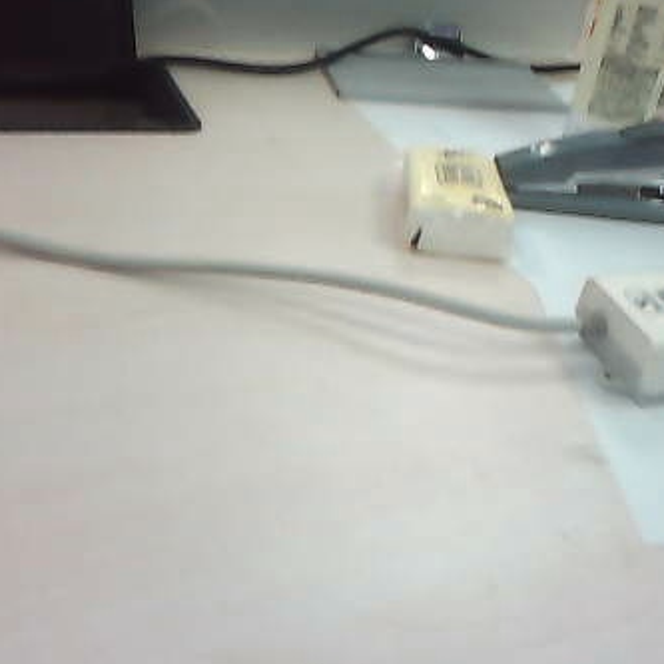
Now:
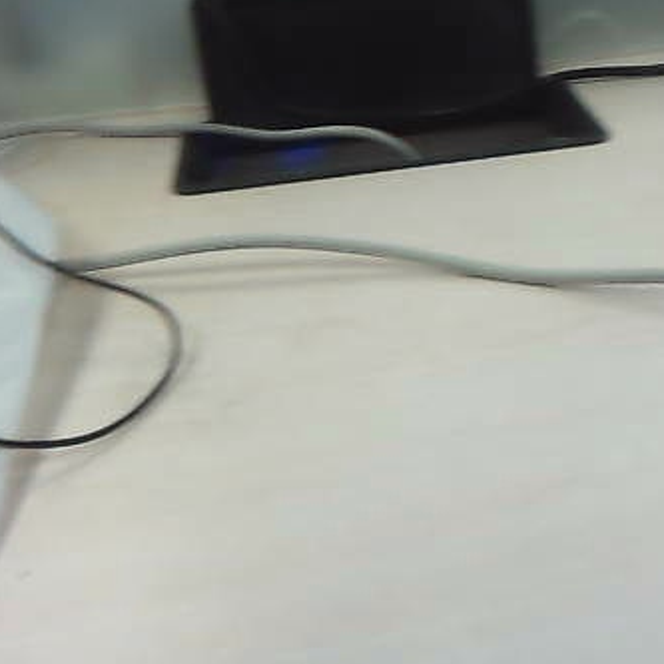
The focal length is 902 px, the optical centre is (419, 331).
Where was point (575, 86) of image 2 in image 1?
[173, 73]
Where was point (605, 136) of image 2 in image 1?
[197, 126]
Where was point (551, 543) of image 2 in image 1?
[81, 531]
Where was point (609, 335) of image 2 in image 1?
[172, 324]
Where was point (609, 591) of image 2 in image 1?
[134, 574]
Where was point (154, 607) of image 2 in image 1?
out of view
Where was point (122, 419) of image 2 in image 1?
out of view
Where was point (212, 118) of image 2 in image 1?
out of view
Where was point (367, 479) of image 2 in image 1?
out of view
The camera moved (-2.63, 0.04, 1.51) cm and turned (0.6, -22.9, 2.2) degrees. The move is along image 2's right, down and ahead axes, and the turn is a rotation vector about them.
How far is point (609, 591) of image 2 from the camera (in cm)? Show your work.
Same point in image 1: (134, 574)
Lens distortion: small
With the camera's turn undone = (134, 574) rotated by (-0.6, 22.9, -2.2) degrees = (513, 578)
Shift in x = 513 - 609 = -96 px
Pixels from centre = 513 - 419 = 94 px
Depth = (focal length × move right - pixels from centre × move ahead) / shift = (902 × (-2.63) - 94 × 1.51) / (-96) = (-2372.26 - 141.94) / (-96) = -2514.2 / (-96) = 26.2 cm
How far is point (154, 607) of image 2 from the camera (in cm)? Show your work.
Same point in image 1: out of view, so can't triangulate
Estimated depth ≈ 28.1 cm
